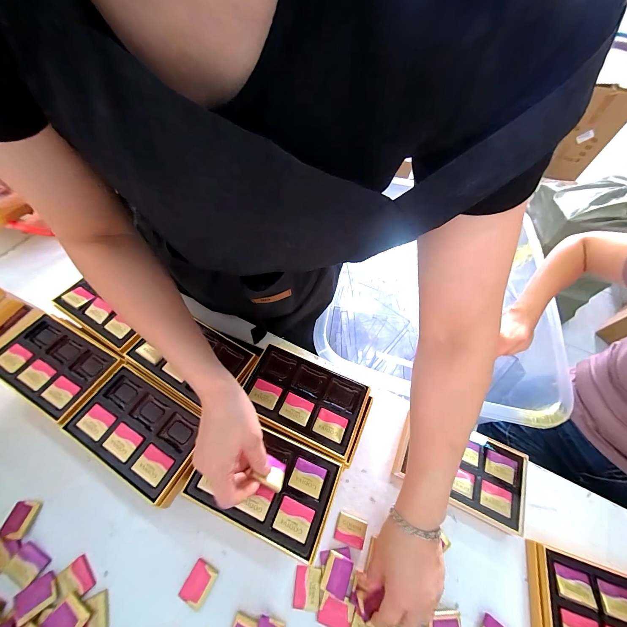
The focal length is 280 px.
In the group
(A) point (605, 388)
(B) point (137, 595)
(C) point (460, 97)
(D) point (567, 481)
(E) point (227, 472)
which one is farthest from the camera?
(A) point (605, 388)

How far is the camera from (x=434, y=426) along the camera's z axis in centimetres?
28.7

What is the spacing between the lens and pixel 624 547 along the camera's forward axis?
0.387m

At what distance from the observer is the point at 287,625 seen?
330 millimetres

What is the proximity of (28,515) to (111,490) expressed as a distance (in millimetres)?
98

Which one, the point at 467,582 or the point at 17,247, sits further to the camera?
the point at 17,247

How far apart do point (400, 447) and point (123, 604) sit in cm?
40.5

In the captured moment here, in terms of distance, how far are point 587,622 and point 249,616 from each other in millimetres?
395

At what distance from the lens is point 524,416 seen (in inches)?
19.15

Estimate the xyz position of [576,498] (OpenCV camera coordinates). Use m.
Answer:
(0.394, 0.277, 0.414)

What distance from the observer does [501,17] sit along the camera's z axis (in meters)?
0.110

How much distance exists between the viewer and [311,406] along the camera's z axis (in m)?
0.373

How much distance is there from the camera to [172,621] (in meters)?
0.330

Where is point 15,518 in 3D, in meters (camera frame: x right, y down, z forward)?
(-0.398, 0.274, 0.369)

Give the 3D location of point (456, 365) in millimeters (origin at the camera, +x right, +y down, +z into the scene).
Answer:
(141, 51, 272)

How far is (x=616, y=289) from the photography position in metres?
1.548

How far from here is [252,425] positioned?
0.947 ft

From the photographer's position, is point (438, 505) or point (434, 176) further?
point (438, 505)

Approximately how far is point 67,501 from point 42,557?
0.059 m

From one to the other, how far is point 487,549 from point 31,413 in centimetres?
73.2

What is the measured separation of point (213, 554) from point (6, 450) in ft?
1.171

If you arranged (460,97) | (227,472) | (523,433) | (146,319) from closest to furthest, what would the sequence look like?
(460,97) → (227,472) → (146,319) → (523,433)

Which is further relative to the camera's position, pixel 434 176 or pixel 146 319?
pixel 146 319
